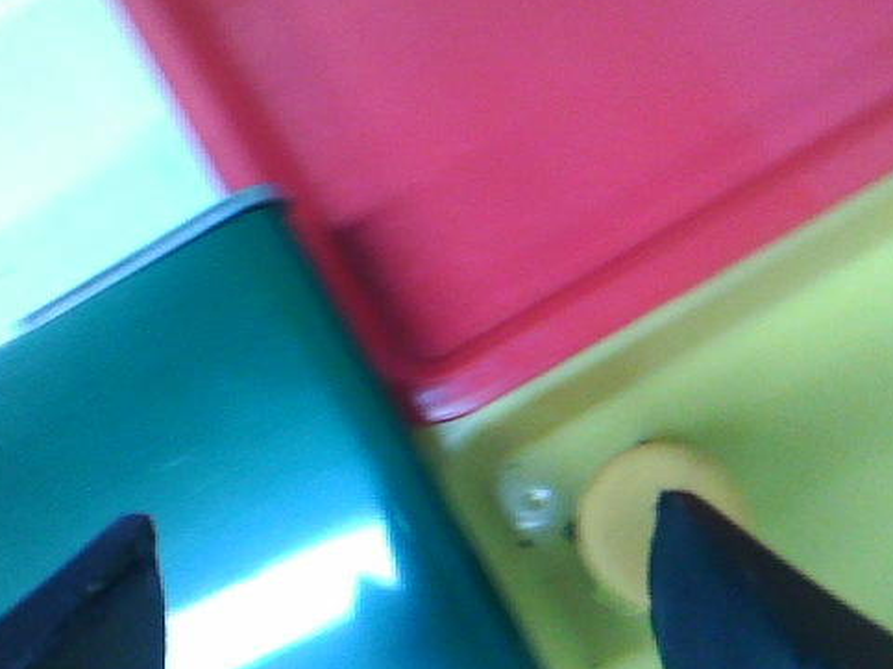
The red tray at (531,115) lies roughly 22.1 cm from the fingertips.
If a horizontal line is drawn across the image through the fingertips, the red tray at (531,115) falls above it.
